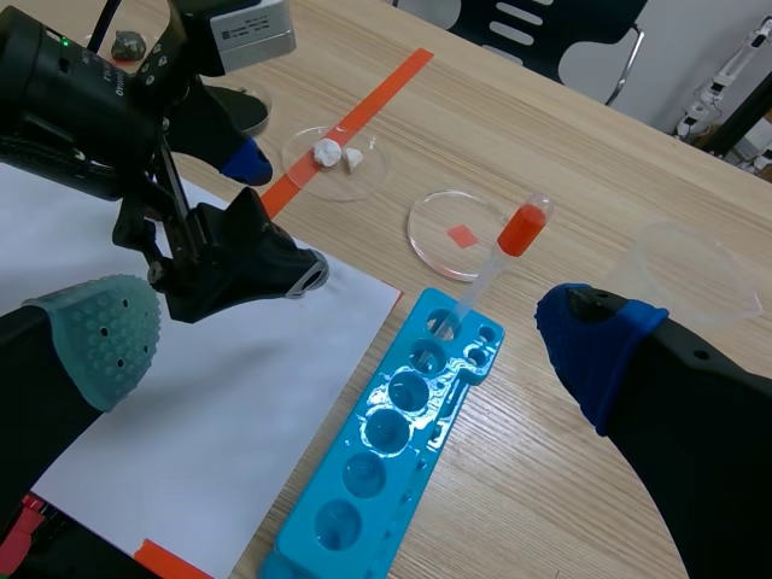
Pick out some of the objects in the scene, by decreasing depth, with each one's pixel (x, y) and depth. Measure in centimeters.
1. black chair: [538, 33], 109.8 cm
2. clear petri dish: [147, 35], 45.1 cm
3. clear petri dish: [250, 109], 42.0 cm
4. gray rock: [128, 46], 41.5 cm
5. white rock: [352, 157], 40.2 cm
6. clear petri dish: [337, 182], 39.9 cm
7. white rock: [327, 152], 39.7 cm
8. red square piece: [461, 234], 39.5 cm
9. clear petri dish: [455, 233], 39.4 cm
10. clear plastic cup: [678, 268], 39.4 cm
11. white paper sheet: [192, 462], 25.8 cm
12. blue test tube rack: [352, 518], 20.1 cm
13. plastic pipette: [532, 216], 18.8 cm

